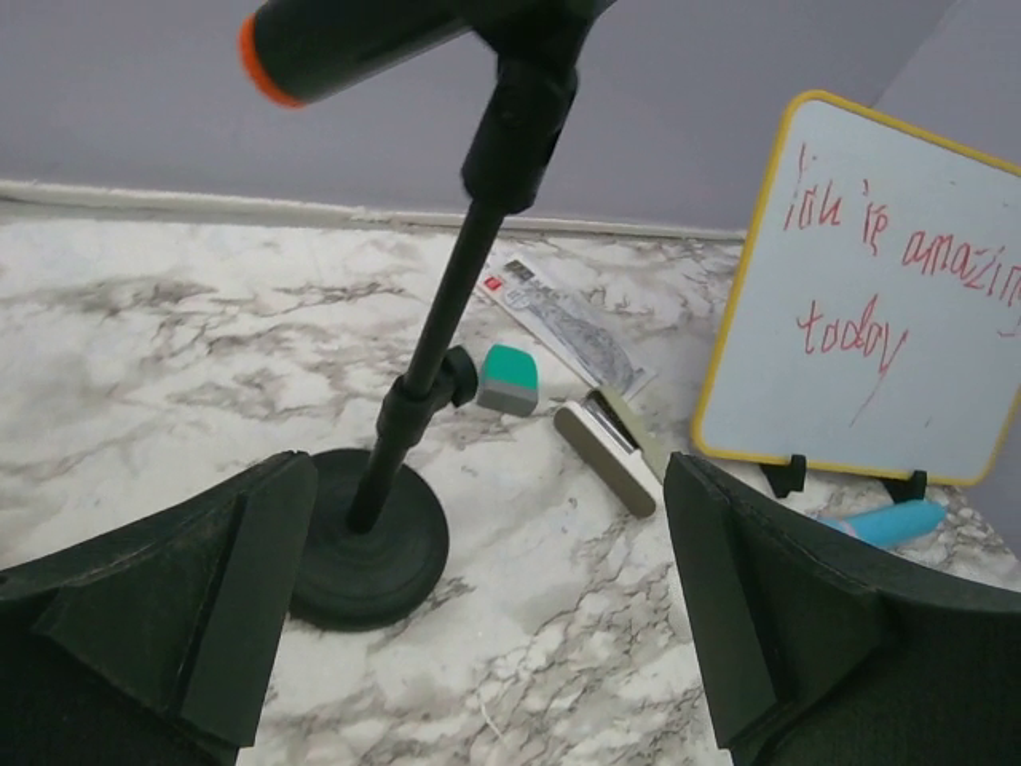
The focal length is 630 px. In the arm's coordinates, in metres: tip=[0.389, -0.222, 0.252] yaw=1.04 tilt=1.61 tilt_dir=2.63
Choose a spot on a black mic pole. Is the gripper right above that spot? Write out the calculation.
Black mic pole: at (377, 546)
Spot straight below the gripper: (334, 725)
Offset right in the picture ≈ 0.005 m
Offset up in the picture ≈ 0.089 m
Picture right, in the arm's axes = (cos(yaw), sin(yaw)) = (cos(1.04), sin(1.04)) = (0.506, 0.862)
Picture up, in the arm's axes = (-sin(yaw), cos(yaw)) = (-0.862, 0.506)
Move = offset right × picture right + offset up × picture up = 0.005 × (0.506, 0.862) + 0.089 × (-0.862, 0.506) = (-0.074, 0.049) m
New position = tip + move = (0.389, -0.222) + (-0.074, 0.049) = (0.315, -0.173) m
Length of the move = √((-0.074)² + 0.049²) = 0.089 m
Lined up (within 0.02 m)? 0.089 ≥ 0.02, so no
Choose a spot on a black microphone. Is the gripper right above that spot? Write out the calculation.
Black microphone: at (307, 48)
Spot straight below the gripper: (334, 725)
Offset right in the picture ≈ -0.073 m
Offset up in the picture ≈ 0.122 m
Picture right, in the arm's axes = (cos(yaw), sin(yaw)) = (cos(1.04), sin(1.04)) = (0.506, 0.862)
Picture up, in the arm's axes = (-sin(yaw), cos(yaw)) = (-0.862, 0.506)
Move = offset right × picture right + offset up × picture up = -0.073 × (0.506, 0.862) + 0.122 × (-0.862, 0.506) = (-0.142, -0.001) m
New position = tip + move = (0.389, -0.222) + (-0.142, -0.001) = (0.247, -0.223) m
Length of the move = √((-0.142)² + (-0.001)²) = 0.142 m
Lined up (within 0.02 m)? 0.142 ≥ 0.02, so no
